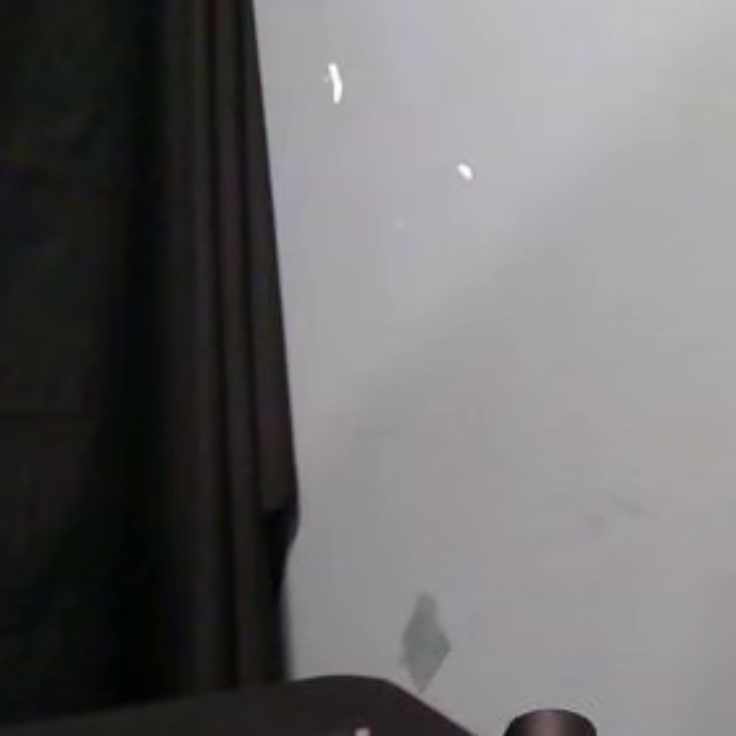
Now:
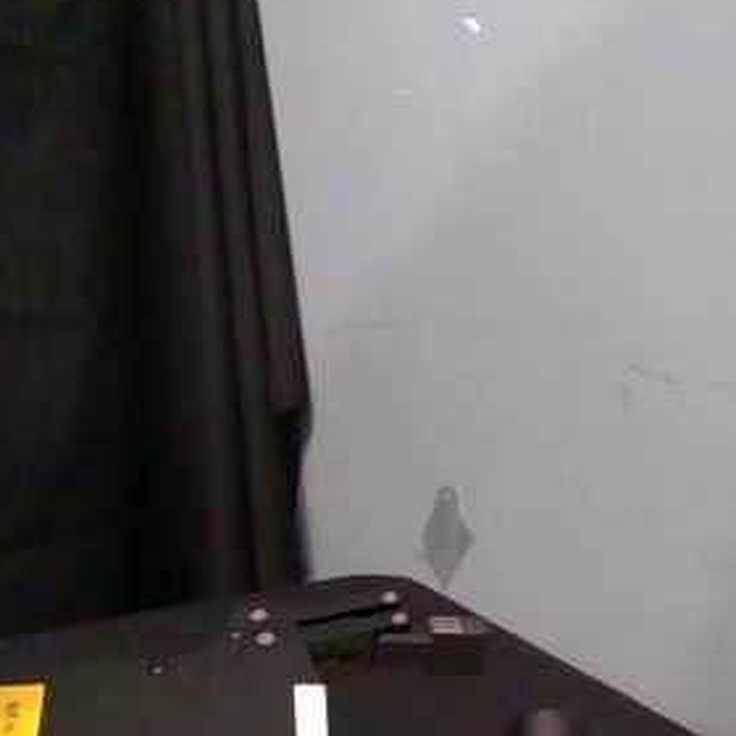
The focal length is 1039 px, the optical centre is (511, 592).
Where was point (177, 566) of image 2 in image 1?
[159, 657]
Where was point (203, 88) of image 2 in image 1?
[210, 207]
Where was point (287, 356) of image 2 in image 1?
[277, 459]
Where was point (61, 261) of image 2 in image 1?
[64, 363]
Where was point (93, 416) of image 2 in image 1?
[85, 511]
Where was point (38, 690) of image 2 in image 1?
out of view
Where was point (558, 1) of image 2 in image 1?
[544, 159]
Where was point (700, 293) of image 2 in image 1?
[668, 434]
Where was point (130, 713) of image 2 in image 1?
out of view
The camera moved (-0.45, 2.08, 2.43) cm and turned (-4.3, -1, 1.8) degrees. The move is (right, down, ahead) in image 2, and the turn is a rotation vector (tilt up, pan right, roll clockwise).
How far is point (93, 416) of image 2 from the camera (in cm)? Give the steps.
In image 1: (85, 511)
Lens distortion: small
Corrected for the turn = (85, 511) rotated by (4.3, 1, -1.8) degrees = (99, 446)
Disparity in y = 446 - 416 = 30 px
Pixels from centre = 446 - 592 = -146 px
Depth = (focal length * move down - pixels from centre * move ahead) / disparity = (1039 * 2.08 - (-146) * 2.43) / 30 = (2161.12 - (-354.78)) / 30 = 2515.9 / 30 = 83.9 cm
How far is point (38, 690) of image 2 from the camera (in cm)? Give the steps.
In image 1: out of view, so can't triangulate
Depth ~ 26.4 cm
